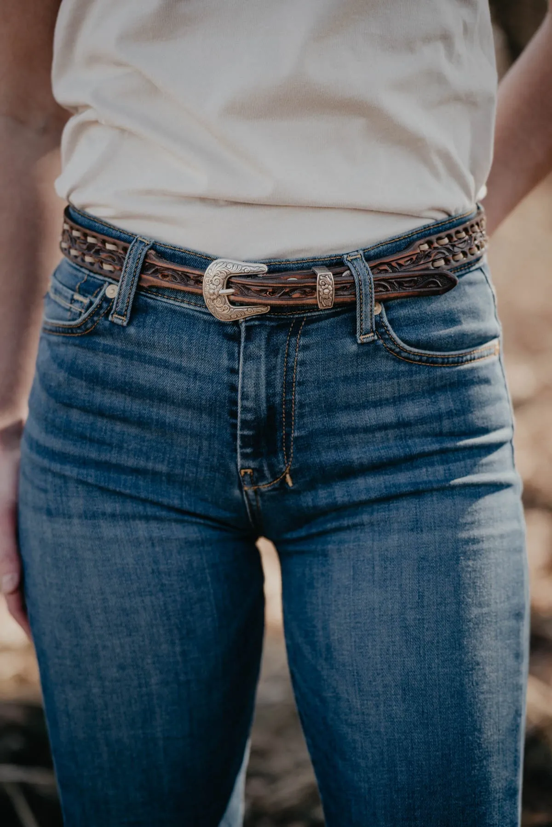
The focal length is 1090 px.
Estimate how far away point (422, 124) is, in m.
0.772
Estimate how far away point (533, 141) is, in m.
0.984
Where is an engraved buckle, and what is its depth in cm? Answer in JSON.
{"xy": [222, 292], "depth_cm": 75.9}
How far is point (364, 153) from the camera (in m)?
0.778
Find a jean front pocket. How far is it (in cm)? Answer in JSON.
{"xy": [445, 323], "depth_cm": 78.3}
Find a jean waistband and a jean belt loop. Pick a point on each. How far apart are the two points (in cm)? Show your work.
Jean waistband: at (274, 264), depth ~ 77.1 cm
Jean belt loop: at (362, 296), depth ~ 76.2 cm
Gap across the image ~ 6.7 cm
Depth gap = 77.1 - 76.2 = 0.9 cm
Straight-line distance = sqrt(gap across the image**2 + depth gap**2) = sqrt(6.7**2 + 0.9**2) = 6.8 cm
